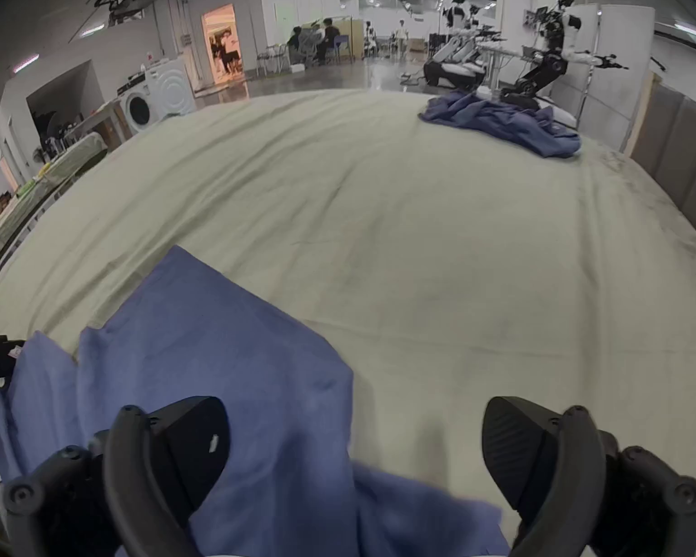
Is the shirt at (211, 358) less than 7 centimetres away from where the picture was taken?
no
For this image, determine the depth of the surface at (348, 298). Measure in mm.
approximately 176 millimetres
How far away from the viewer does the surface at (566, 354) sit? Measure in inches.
approximately 5.3 inches
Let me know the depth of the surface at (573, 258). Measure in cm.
approximately 18.9 centimetres
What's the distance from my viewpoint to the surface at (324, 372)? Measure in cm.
approximately 14.2 centimetres
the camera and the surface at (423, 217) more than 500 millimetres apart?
no
